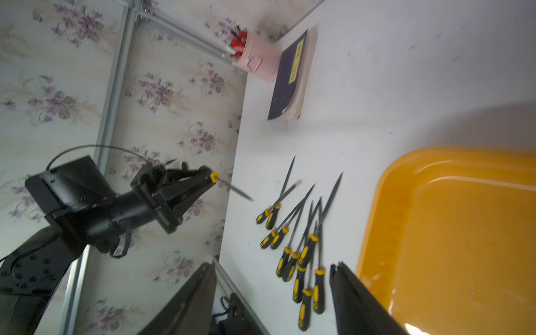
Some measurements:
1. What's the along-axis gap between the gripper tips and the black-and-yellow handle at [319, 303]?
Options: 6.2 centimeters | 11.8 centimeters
11.8 centimeters
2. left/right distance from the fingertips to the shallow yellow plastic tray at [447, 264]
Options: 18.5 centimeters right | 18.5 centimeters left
18.5 centimeters right
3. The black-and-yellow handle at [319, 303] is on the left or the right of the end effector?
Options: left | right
right
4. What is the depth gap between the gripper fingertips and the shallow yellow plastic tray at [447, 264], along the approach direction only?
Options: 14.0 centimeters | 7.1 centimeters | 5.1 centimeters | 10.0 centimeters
7.1 centimeters
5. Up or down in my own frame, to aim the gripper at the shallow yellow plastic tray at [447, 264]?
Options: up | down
down
